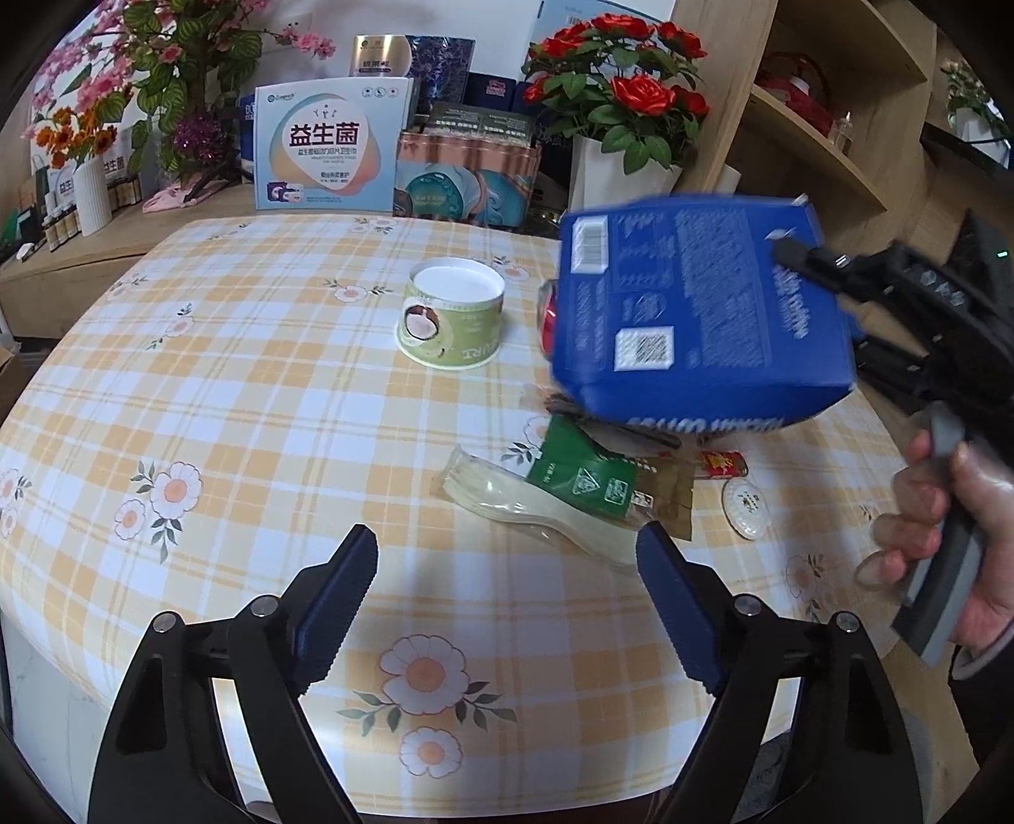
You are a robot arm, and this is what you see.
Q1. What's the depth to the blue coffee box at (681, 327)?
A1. Roughly 0.167 m from the viewpoint.

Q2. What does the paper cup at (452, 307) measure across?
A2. 0.074 m wide.

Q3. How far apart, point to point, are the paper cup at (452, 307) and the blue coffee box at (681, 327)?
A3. Around 0.147 m, point to point.

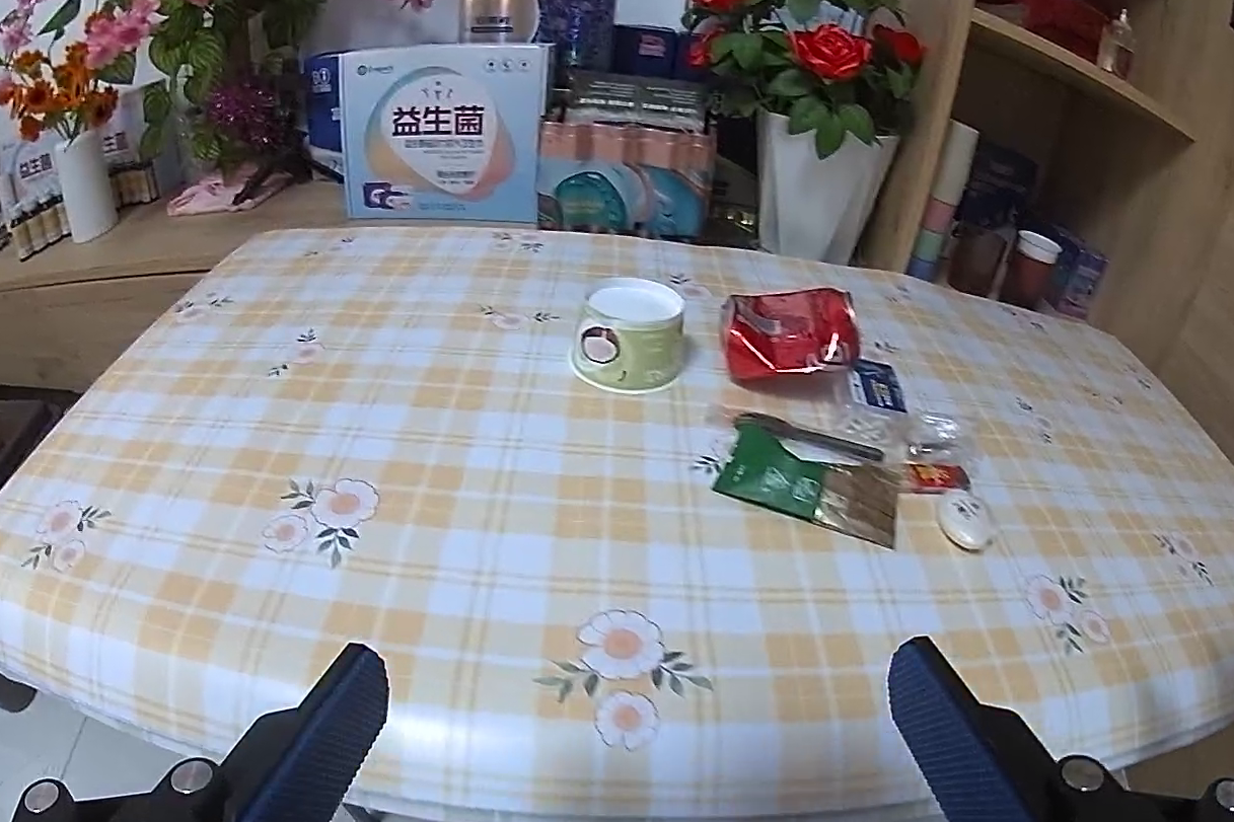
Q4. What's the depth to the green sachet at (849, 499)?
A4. Roughly 0.351 m from the viewpoint.

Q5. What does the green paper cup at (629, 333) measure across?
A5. 0.074 m wide.

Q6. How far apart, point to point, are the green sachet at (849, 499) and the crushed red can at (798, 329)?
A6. Around 0.152 m, point to point.

